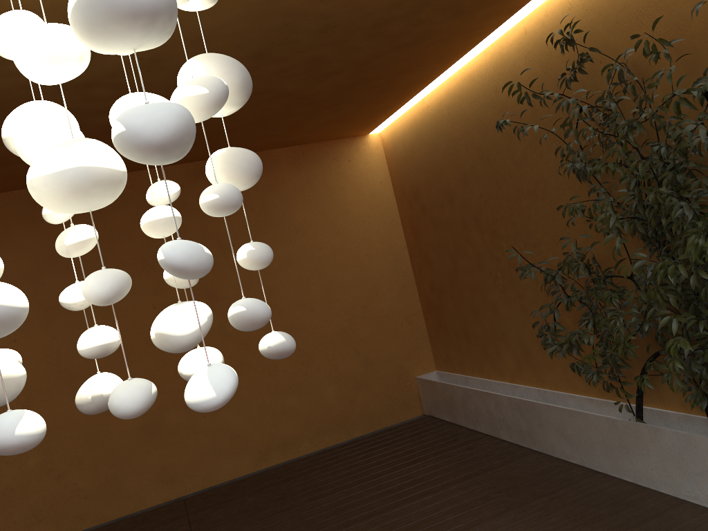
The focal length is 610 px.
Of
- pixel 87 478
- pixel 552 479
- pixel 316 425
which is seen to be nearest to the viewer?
pixel 552 479

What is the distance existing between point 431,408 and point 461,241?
72.7 inches

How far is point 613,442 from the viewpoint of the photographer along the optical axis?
148 inches

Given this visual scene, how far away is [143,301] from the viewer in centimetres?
561

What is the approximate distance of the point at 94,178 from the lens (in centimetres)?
96

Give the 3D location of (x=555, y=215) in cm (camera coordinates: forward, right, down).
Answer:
(419, 138, -34)

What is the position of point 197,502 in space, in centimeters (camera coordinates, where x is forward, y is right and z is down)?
(525, -134, 203)

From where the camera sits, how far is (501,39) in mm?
4311

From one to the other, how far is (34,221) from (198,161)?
1.52 m

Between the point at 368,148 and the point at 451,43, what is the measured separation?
2.33 metres

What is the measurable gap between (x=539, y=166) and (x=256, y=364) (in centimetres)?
321

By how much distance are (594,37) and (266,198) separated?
11.3 ft

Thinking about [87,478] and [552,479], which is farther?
[87,478]

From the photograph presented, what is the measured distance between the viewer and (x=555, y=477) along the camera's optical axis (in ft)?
13.2

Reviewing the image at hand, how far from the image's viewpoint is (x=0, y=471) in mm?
5129

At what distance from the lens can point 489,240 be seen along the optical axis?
5016 mm

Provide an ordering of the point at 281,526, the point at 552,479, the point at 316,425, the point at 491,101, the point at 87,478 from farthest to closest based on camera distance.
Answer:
the point at 316,425
the point at 87,478
the point at 491,101
the point at 281,526
the point at 552,479

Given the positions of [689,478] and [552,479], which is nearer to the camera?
[689,478]

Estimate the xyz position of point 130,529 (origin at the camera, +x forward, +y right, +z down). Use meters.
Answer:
(4.99, -1.82, 2.15)

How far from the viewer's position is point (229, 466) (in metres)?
5.73

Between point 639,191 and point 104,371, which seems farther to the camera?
point 104,371

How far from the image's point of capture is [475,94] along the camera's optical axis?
4.75m

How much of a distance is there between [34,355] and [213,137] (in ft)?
7.96
